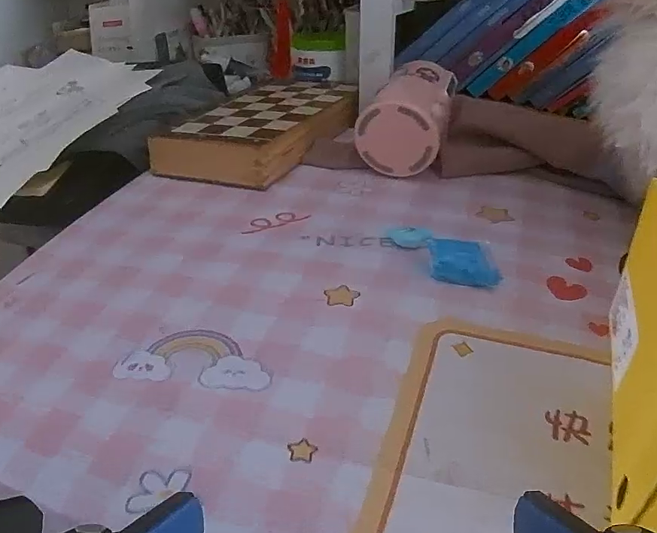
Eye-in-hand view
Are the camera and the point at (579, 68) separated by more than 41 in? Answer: No
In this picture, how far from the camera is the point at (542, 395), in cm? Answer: Roughly 31.9 cm
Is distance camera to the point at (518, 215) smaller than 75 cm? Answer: Yes
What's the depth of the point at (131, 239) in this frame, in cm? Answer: Roughly 48.6 cm
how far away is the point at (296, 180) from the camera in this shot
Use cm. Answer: Roughly 58.2 cm
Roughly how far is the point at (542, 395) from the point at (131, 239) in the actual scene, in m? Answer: Roughly 0.366 m
